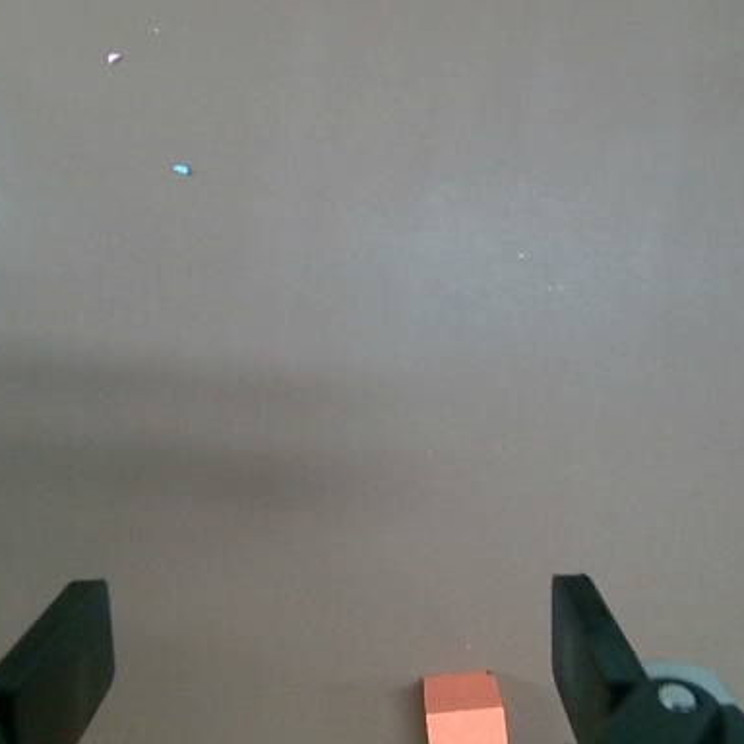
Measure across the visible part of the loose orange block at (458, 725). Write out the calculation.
Physical span ≈ 6.1 cm
Endpoints: (427, 729), (506, 721)
Apparent span = √((506 - 427)² + (729 - 721)²) = 79 px
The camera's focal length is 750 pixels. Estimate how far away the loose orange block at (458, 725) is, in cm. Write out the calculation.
Depth = focal length · physical span / apparent span = 750 · 6.1 / 79 = 57.9 cm
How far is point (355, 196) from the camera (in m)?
0.617
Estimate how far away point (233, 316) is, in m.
0.618
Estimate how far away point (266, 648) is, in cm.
62.4
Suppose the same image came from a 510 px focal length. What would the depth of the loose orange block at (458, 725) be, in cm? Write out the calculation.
Depth = focal length · physical span / apparent span = 510 · 6.1 / 79 = 39.4 cm
